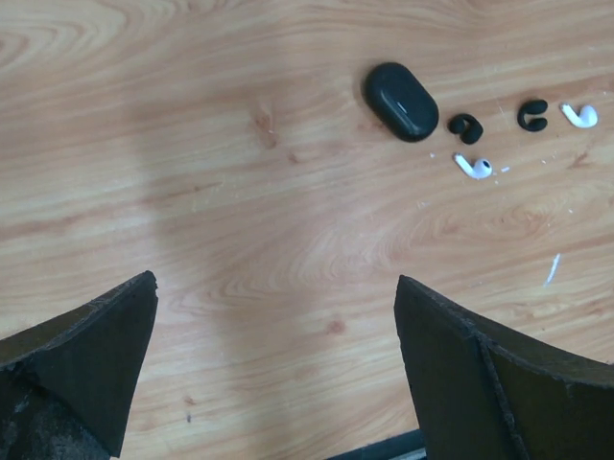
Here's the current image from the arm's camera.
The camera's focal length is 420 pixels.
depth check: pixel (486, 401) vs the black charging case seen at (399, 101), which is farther It's the black charging case seen at (399, 101).
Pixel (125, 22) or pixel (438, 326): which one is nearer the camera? It looks like pixel (438, 326) is nearer.
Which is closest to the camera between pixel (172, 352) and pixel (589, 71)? Pixel (172, 352) is nearer the lens.
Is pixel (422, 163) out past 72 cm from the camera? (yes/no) No.
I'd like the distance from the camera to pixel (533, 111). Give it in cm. Looks like 35.6 cm.
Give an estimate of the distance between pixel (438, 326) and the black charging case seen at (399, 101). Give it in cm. It's about 23.5 cm.
